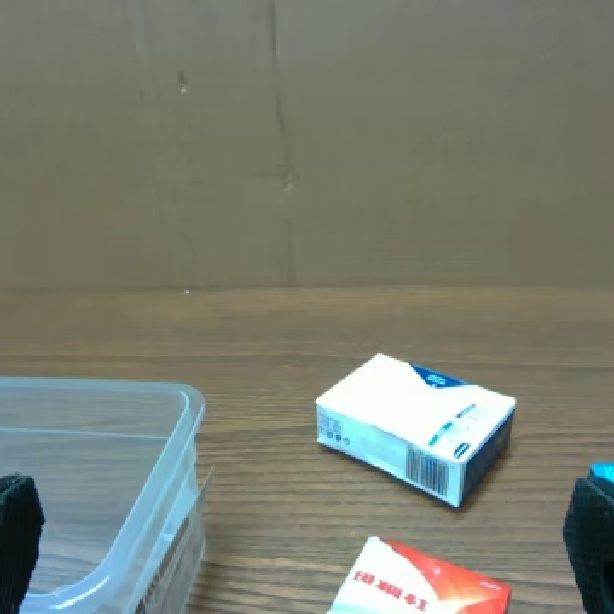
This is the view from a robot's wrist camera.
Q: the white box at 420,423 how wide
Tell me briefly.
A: Best guess: 112 mm.
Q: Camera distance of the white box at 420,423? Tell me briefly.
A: Around 343 mm.
